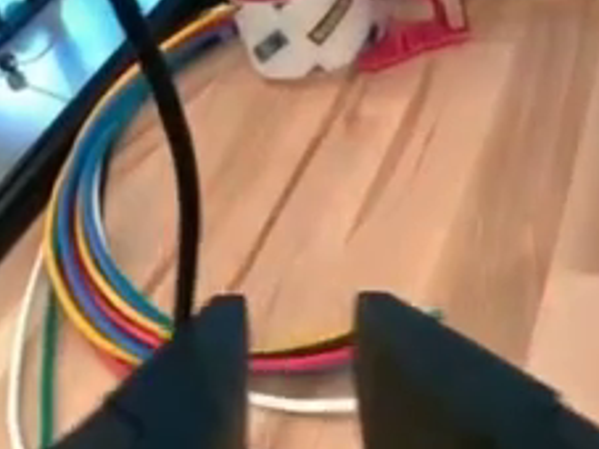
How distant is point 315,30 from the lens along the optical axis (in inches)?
18.53

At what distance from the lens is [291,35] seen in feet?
1.550

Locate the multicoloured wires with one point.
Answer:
[96, 254]

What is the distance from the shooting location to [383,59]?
0.483 m

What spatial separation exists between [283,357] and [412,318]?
0.237m

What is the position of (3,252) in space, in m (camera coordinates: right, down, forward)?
(-0.159, 0.015, 0.445)

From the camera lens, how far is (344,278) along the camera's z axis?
0.369m

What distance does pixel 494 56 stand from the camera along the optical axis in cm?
46.4

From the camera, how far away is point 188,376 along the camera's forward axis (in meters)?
0.079

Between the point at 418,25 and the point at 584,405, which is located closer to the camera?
the point at 584,405

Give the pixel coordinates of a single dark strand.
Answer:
(178,146)

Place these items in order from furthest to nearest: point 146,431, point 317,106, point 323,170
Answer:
point 317,106 → point 323,170 → point 146,431

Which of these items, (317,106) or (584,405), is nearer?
(584,405)

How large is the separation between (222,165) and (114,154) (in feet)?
0.252

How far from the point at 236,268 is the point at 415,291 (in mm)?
85

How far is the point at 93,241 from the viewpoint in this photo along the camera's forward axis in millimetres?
414

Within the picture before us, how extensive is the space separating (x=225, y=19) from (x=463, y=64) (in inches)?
6.46

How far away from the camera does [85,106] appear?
510 millimetres

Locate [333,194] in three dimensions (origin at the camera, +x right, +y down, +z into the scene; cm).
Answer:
(1.5, -1.5, 41.4)
